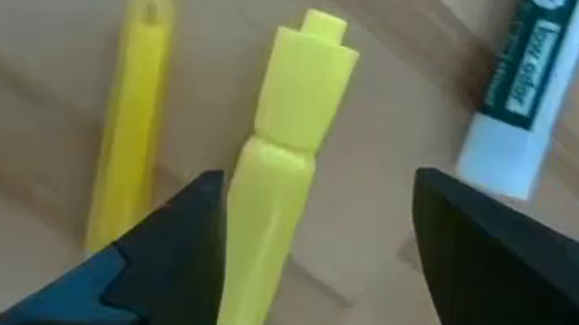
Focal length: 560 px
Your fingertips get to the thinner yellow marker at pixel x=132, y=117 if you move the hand 4.3 centimeters to the left, 0.9 centimeters up and 1.9 centimeters forward.
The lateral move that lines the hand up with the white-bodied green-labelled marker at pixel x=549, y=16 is 5.6 centimeters to the right.
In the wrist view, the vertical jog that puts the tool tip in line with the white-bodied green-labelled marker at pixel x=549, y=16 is 2.8 centimeters up.
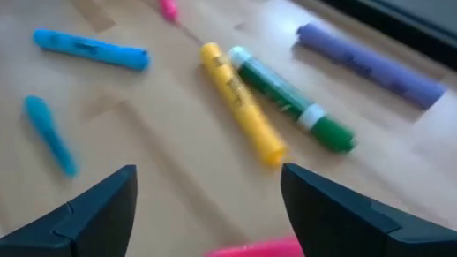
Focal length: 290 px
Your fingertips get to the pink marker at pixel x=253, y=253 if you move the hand 2.7 centimeters to the right, 6.9 centimeters down and 3.3 centimeters forward.
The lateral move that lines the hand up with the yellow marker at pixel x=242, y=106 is 3.0 centimeters to the right.
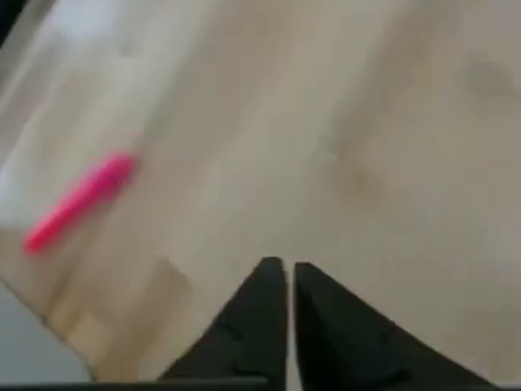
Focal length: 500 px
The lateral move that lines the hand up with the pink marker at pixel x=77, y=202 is 11.0 centimeters to the left.
